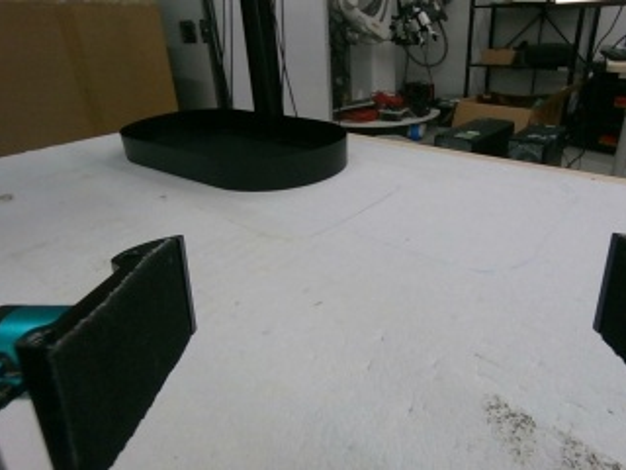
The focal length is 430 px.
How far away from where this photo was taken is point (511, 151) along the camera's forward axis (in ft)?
5.255

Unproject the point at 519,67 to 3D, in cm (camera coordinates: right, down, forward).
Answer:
(129.1, -104.7, 254.7)

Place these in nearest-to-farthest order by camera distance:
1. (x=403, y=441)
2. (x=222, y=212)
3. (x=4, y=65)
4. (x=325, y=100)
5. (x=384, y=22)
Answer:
(x=403, y=441) < (x=222, y=212) < (x=4, y=65) < (x=325, y=100) < (x=384, y=22)

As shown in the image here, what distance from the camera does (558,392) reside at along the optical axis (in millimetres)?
160

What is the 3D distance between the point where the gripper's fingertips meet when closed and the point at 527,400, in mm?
99

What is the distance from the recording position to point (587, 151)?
238.7 cm

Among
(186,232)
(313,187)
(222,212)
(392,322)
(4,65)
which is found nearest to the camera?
(392,322)

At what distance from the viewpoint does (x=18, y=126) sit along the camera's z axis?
56.30 inches

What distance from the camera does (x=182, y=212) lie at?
35.4 cm

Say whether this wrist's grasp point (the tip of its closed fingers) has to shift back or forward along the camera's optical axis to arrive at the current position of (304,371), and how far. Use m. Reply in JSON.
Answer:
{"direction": "forward", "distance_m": 0.074}

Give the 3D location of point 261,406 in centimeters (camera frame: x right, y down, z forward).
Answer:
(-2.0, 6.8, 17.1)

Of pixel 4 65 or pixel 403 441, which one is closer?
pixel 403 441

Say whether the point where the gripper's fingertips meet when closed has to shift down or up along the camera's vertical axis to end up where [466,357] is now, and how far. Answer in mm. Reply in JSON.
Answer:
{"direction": "down", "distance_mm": 48}

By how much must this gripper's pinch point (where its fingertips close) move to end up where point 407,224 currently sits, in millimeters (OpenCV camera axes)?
(51, -14, 192)

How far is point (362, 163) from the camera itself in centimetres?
43.6

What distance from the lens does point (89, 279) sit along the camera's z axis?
27.1cm

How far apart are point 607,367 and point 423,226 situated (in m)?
0.151

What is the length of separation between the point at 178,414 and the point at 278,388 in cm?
3.9

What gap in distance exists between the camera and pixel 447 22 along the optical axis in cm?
300.9

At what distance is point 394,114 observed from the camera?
2.909 m

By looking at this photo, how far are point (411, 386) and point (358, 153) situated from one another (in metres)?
0.336

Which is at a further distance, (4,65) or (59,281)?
(4,65)

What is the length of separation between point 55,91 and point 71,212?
52.87 inches

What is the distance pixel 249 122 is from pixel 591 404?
1.632ft

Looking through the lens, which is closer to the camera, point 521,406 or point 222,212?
point 521,406

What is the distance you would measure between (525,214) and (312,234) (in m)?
0.158

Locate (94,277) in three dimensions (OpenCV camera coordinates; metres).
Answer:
(-0.134, 0.026, 0.274)
